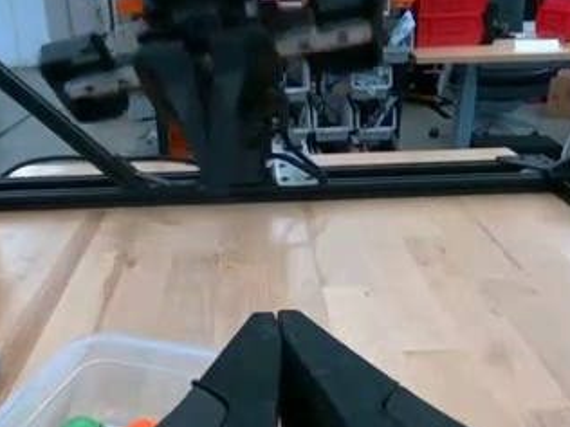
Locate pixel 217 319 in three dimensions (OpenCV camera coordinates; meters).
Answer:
(-0.056, 0.087, 0.473)

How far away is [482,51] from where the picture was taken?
88.82 inches

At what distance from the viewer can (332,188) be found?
27.97 inches

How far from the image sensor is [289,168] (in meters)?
0.736

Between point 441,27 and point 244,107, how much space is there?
7.074 feet

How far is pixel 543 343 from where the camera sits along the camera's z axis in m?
0.448

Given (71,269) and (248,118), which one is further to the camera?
(71,269)

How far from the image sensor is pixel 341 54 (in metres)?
0.321

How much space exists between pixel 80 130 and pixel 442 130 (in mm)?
3061

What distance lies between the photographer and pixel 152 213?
2.226 ft

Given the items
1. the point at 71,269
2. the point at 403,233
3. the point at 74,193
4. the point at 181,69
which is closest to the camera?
the point at 181,69

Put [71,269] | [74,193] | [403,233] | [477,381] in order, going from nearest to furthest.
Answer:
[477,381] → [71,269] → [403,233] → [74,193]

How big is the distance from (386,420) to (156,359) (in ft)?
1.088

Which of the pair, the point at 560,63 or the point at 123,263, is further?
the point at 560,63

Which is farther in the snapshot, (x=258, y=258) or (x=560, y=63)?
(x=560, y=63)

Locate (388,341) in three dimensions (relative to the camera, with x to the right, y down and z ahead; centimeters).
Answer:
(7.6, 9.7, 44.9)

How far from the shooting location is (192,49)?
0.987ft

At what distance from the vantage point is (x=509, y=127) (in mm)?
3383

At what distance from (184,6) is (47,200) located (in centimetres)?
46.8

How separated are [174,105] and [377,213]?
1.362ft

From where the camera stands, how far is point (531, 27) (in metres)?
2.591

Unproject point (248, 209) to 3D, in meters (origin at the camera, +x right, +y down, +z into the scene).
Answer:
(-0.046, -0.004, 0.687)

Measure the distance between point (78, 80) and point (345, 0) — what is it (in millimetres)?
147
